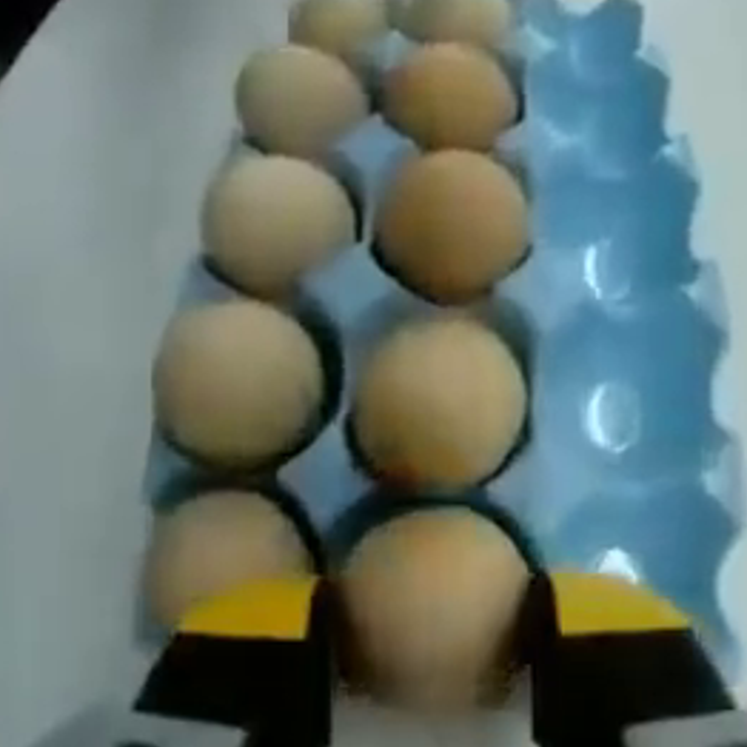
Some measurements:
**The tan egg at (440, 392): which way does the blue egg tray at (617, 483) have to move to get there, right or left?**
left

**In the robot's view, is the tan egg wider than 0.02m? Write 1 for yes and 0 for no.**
1

